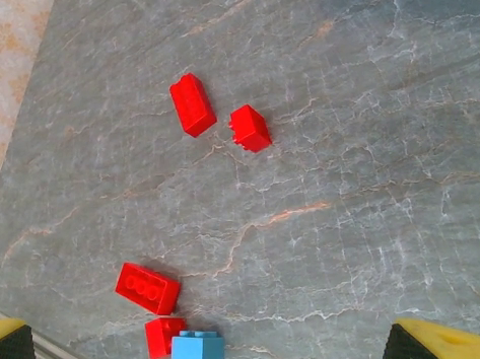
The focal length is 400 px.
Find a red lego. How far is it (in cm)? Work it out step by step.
Location: (195, 112)
Edge pixels: (177, 111), (207, 98)
Apparent size = sqrt((207 - 177)^2 + (111 - 98)^2) = 33 px
Physical size: about 3.5 cm
Depth = focal length * physical size / apparent size = 400 * 3.5 / 33 = 42.4 cm
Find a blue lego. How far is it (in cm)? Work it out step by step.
Location: (195, 347)
Edge pixels: (172, 347), (223, 347)
Apparent size = 223 - 172 = 51 px
Physical size: about 4.3 cm
Depth = focal length * physical size / apparent size = 400 * 4.3 / 51 = 33.7 cm
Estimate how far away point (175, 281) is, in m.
0.376
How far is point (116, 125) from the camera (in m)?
0.510
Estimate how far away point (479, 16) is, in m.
0.289
